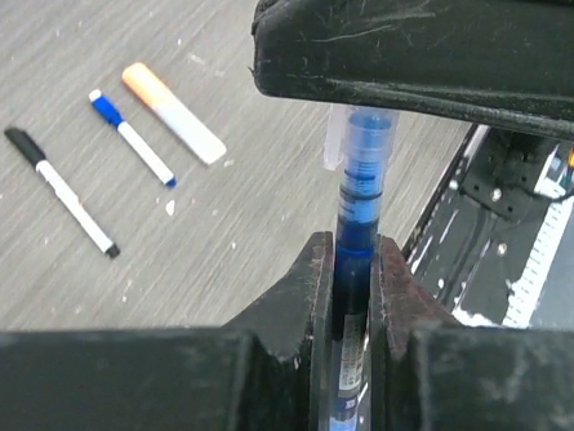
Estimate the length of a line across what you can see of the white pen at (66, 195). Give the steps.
Real size ≈ 14.2 cm
Edges: (10, 127), (116, 255)
Size in pixels = √((116 - 10)² + (255 - 127)²) = 166 px
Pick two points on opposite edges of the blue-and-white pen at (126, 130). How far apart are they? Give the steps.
Real size ≈ 11.1 cm
Edges: (91, 92), (175, 184)
Size in pixels = √((175 - 91)² + (184 - 92)²) = 125 px
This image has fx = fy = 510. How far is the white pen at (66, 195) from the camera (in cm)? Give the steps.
Distance from the camera = focal length · real size / size in pixels = 510 · 14.2 / 166 = 43.6 cm
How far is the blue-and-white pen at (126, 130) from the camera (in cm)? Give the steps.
Distance from the camera = focal length · real size / size in pixels = 510 · 11.1 / 125 = 45.3 cm
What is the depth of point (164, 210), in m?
0.431
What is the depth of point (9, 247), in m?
0.392
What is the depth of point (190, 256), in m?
0.423
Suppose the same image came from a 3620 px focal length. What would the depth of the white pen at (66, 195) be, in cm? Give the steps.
Distance from the camera = focal length · real size / size in pixels = 3620 · 14.2 / 166 = 309.7 cm
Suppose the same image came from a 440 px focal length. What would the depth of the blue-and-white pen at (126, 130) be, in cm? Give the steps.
Distance from the camera = focal length · real size / size in pixels = 440 · 11.1 / 125 = 39.1 cm
